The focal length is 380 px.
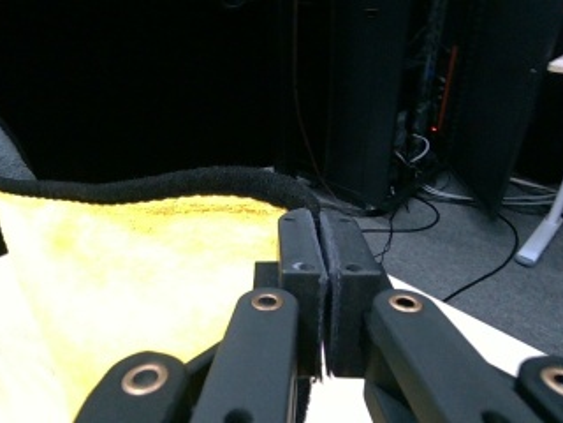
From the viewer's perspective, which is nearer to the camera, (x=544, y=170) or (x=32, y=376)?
(x=32, y=376)

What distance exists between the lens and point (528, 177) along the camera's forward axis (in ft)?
6.606

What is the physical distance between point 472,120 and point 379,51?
63.6 cm

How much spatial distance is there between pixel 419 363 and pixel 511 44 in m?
1.772

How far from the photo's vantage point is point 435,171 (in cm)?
200.0

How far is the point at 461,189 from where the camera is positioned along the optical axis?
2024 mm

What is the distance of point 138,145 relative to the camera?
4.294ft

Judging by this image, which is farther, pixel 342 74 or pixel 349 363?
pixel 342 74

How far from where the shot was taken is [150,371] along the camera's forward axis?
5.8 centimetres

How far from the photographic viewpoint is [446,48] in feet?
5.954

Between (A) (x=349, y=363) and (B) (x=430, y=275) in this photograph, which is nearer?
(A) (x=349, y=363)

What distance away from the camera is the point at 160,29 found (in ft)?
4.056

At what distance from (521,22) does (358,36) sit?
58.5cm

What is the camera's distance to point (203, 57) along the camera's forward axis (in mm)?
1380

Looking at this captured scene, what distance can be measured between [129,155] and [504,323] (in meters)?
1.411

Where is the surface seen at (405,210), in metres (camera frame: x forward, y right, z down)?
(1.943, 0.626, -0.005)

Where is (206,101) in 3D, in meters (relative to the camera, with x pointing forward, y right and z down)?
(1.452, -0.285, -0.420)

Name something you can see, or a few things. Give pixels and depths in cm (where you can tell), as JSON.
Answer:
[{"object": "hem", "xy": [169, 187]}, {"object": "dark equipment rack", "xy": [396, 97], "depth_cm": 151.0}]
